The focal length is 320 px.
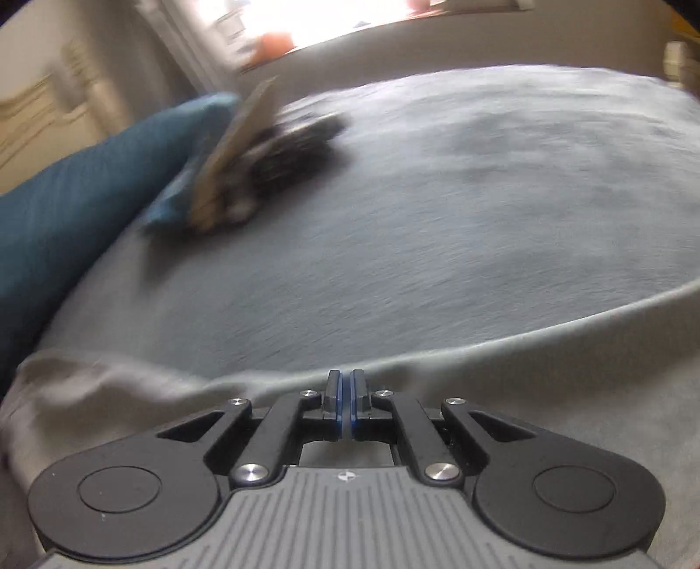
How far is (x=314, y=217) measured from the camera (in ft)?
1.006

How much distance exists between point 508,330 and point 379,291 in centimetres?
8.9

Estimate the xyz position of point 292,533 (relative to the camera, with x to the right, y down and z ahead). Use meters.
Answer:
(-0.008, 0.035, 0.040)

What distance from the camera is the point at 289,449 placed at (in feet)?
0.224

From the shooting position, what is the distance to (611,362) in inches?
5.07

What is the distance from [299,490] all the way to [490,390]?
12.7 centimetres

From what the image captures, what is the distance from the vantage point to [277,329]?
8.94 inches

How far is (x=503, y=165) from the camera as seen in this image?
270 mm

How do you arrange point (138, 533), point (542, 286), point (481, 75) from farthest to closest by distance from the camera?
point (481, 75) > point (542, 286) > point (138, 533)

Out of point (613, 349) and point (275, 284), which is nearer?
point (613, 349)

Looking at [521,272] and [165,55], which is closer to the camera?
[521,272]

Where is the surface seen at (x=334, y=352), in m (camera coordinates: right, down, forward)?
(-0.008, 0.033, 0.199)

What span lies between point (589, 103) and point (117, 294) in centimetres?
74.4

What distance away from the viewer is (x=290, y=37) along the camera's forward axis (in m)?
1.216

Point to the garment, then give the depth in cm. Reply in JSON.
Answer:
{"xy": [525, 394], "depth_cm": 14.0}

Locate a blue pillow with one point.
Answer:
(66, 219)

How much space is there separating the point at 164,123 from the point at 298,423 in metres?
0.877

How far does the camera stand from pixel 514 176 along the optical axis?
0.256 m

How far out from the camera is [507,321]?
17.2 centimetres
